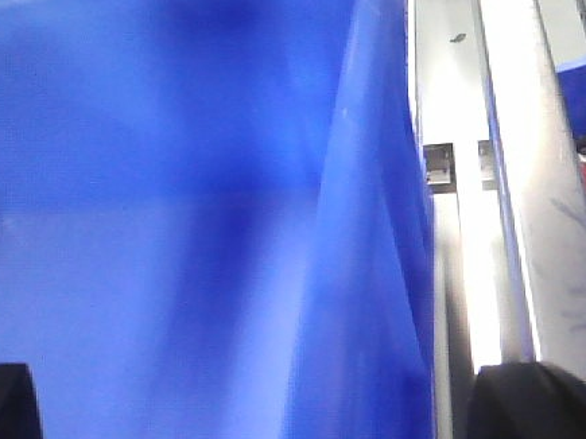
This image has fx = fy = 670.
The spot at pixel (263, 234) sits 40.9 centimeters from the camera.
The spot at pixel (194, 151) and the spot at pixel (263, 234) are 6.8 centimeters apart.
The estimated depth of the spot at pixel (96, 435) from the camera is 34.3 centimeters.
